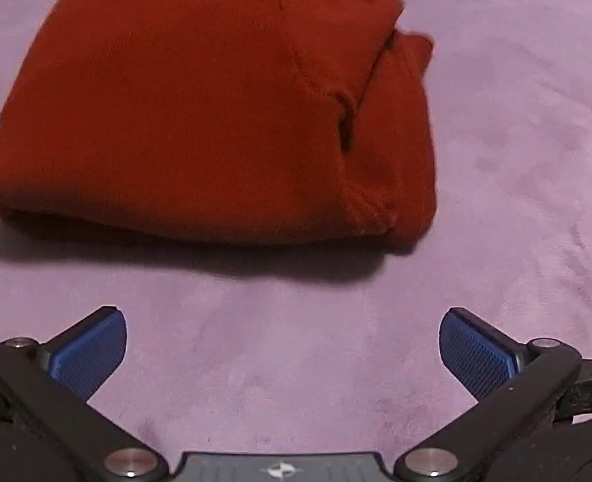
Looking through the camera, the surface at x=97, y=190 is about 22.5 centimetres away.
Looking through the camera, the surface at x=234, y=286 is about 24.9 centimetres away.
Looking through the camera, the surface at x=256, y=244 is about 23.8 centimetres away.
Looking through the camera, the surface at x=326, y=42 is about 25.5 centimetres away.
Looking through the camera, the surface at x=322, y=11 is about 27.7 centimetres away.
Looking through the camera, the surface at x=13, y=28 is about 35.1 centimetres away.
